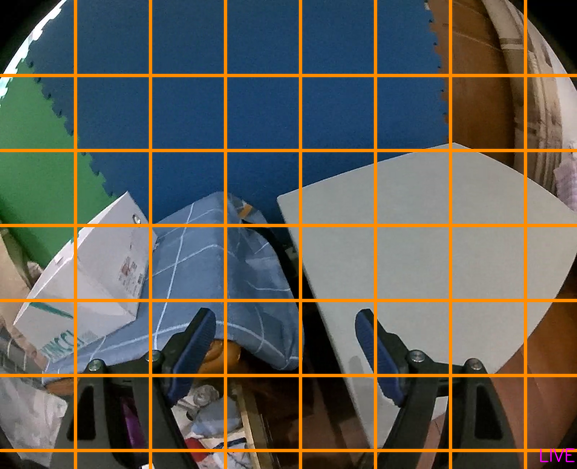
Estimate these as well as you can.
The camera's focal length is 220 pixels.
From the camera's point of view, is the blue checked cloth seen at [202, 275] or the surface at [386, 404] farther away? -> The blue checked cloth seen at [202, 275].
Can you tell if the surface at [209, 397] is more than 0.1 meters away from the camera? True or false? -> True.
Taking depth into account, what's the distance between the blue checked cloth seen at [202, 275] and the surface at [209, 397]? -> 0.236 meters.
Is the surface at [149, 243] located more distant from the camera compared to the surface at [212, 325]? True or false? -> True.
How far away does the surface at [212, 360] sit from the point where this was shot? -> 0.167 meters.
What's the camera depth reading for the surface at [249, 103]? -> 0.394 meters.
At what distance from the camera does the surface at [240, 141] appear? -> 0.443 meters.
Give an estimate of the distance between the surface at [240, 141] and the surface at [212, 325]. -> 0.442 meters.
